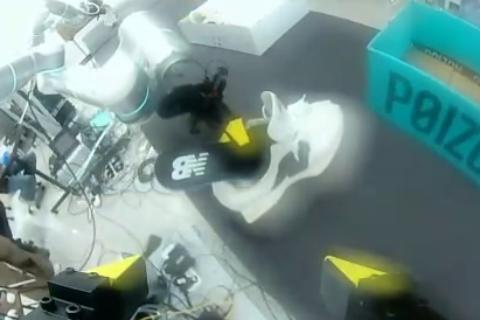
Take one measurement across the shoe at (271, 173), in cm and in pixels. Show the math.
True size ≈ 24.7 cm
Edges: (246, 221), (310, 103)
Apparent size = √((310 - 246)² + (221 - 103)²) = 134 px
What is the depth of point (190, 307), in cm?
101.7
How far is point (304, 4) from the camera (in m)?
0.676
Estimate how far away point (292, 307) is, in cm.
34.9
